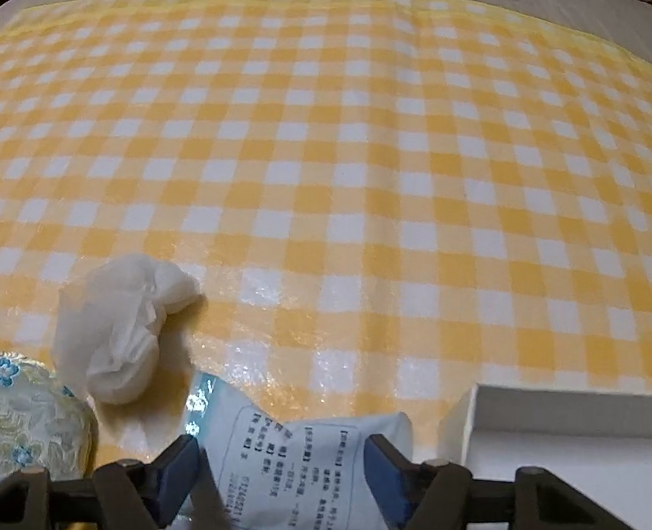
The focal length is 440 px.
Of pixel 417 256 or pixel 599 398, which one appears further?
pixel 417 256

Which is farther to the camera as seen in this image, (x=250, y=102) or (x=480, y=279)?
(x=250, y=102)

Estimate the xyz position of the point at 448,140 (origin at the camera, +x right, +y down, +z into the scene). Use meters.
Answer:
(0.081, -0.084, 0.274)

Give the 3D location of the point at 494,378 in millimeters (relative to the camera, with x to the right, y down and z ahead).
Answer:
(78, 49, 187)

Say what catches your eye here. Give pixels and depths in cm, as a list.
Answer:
- white box (598,415): 14.6 cm
- pale blue printed packet (298,485): 12.0 cm

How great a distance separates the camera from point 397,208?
0.793 feet

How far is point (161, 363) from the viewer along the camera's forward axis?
0.190 meters

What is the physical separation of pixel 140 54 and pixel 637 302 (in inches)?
16.48

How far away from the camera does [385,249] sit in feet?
0.743

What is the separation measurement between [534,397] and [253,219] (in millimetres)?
167

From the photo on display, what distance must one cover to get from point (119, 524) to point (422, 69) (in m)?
0.348

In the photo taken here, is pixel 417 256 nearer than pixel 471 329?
No

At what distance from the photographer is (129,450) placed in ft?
0.540

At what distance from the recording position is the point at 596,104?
0.309 m

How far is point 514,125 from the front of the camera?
28.5cm

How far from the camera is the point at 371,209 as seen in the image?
24.1 cm

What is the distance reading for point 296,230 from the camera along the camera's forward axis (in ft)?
0.767

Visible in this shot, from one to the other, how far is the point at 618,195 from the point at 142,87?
0.358m
